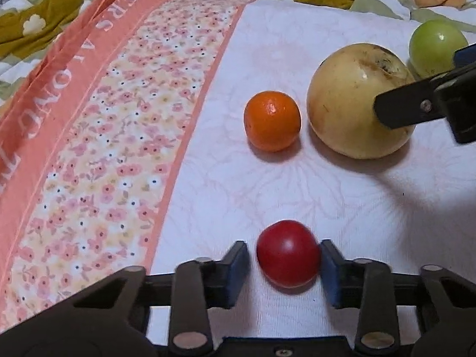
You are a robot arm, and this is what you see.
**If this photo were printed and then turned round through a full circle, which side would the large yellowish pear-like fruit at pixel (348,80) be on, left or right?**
right

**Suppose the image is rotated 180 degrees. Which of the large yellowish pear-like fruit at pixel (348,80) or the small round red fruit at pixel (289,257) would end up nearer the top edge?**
the small round red fruit

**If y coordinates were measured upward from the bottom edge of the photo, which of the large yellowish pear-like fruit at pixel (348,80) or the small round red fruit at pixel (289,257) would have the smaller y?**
the small round red fruit

